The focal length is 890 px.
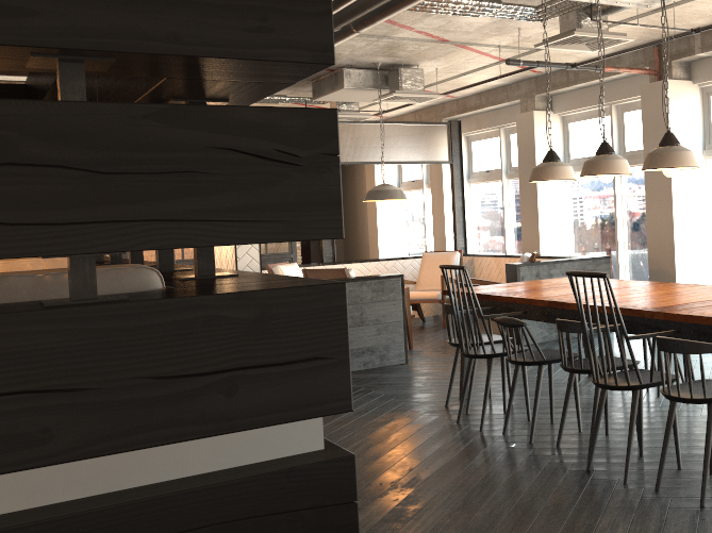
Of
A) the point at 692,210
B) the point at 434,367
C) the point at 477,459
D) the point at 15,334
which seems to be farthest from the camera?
the point at 692,210

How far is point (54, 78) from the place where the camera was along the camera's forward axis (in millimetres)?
4737

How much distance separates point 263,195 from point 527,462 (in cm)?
318

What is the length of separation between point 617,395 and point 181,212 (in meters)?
4.80

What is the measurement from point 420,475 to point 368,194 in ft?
18.9

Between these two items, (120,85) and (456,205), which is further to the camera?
(456,205)

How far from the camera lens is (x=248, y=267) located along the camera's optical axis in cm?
916

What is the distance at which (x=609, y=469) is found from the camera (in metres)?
4.40

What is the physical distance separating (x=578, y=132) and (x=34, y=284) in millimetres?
9857

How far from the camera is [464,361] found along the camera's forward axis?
652cm

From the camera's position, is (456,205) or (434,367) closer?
(434,367)

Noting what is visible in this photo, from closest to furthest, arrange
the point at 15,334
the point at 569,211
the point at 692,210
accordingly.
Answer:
the point at 15,334 → the point at 692,210 → the point at 569,211

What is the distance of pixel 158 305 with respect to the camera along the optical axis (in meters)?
1.94

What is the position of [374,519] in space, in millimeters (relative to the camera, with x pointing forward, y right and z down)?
(4154, 101, 1127)

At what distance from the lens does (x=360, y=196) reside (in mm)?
18321

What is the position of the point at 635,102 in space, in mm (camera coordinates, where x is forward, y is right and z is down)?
(10050, 3231, -1946)

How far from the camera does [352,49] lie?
9.40 metres

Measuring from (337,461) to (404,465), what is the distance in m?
3.00

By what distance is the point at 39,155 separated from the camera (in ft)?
6.12

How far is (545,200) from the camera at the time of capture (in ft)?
37.5

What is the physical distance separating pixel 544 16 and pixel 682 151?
1.83m

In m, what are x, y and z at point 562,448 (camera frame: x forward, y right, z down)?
(4.91, 1.14, 1.03)

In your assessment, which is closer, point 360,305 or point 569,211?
point 360,305
